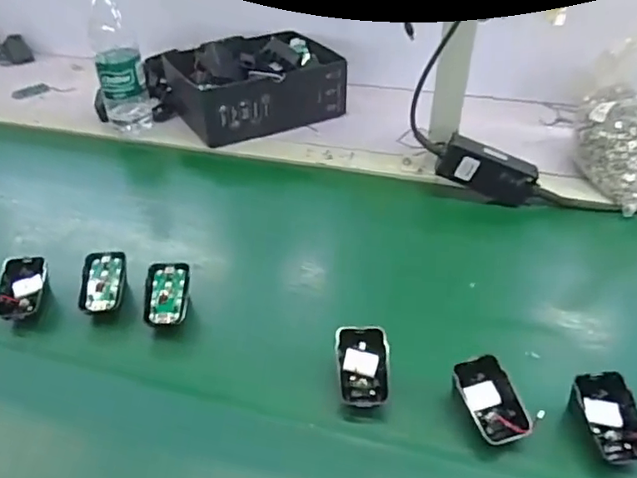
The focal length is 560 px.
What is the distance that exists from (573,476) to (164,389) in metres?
0.377

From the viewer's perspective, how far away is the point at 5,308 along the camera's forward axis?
0.557m

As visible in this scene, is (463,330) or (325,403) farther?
(463,330)

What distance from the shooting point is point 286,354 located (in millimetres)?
623

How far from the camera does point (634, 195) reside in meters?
0.702

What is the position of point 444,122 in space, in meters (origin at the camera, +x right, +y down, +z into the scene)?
(0.157, -0.145, 0.712)

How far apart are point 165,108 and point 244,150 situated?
0.180 meters

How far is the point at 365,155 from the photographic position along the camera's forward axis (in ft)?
2.661

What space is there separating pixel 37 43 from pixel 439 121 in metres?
0.899

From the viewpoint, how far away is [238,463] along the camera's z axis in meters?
0.571

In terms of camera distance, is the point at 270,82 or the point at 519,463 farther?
the point at 270,82

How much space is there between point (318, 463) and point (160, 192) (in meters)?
0.578

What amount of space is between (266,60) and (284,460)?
0.598 m

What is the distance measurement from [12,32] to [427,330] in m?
1.046

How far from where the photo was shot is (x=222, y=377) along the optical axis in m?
0.592

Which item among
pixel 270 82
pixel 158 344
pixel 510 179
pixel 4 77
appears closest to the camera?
pixel 158 344

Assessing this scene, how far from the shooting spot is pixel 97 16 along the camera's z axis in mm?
763

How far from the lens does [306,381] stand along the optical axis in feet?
1.998

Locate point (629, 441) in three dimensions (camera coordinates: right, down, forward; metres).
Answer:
(0.242, 0.158, 0.452)

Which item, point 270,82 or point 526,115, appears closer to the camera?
point 270,82

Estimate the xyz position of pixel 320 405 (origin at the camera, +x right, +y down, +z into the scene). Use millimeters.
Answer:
(2, 177, 597)

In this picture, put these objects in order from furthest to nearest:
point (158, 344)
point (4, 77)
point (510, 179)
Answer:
point (4, 77)
point (510, 179)
point (158, 344)

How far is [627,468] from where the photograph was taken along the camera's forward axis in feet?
1.518
